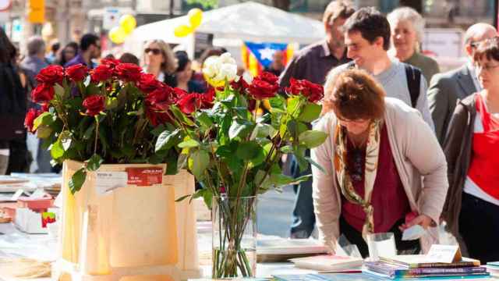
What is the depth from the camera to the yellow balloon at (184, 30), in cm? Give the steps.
Opposite edges: (173, 32), (193, 29)
Real size parallel to the image plane: about 28.6 cm
Size in the image = sqrt((193 - 173)^2 + (32 - 29)^2) = 20 px
Focal length: about 1870 px
Distance = focal length * real size / size in the image = 1870 * 28.6 / 20 = 2674.1 cm
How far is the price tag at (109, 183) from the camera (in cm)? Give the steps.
Opposite edges: (95, 181), (127, 181)
Real size parallel to the image plane: about 8.4 cm
Size in the image = 127 - 95 = 32 px
Distance = focal length * real size / size in the image = 1870 * 8.4 / 32 = 490.9 cm
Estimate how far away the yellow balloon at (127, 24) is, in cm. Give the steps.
Opposite edges: (127, 14), (127, 34)
Real size parallel to the image plane: about 28.0 cm
Size in the image = 34 - 14 = 20 px
Distance = focal length * real size / size in the image = 1870 * 28.0 / 20 = 2618.0 cm
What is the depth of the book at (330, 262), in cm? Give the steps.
Opposite edges: (291, 261), (362, 261)
Real size parallel to the image plane: about 21.3 cm
Size in the image = 362 - 291 = 71 px
Distance = focal length * real size / size in the image = 1870 * 21.3 / 71 = 561.0 cm
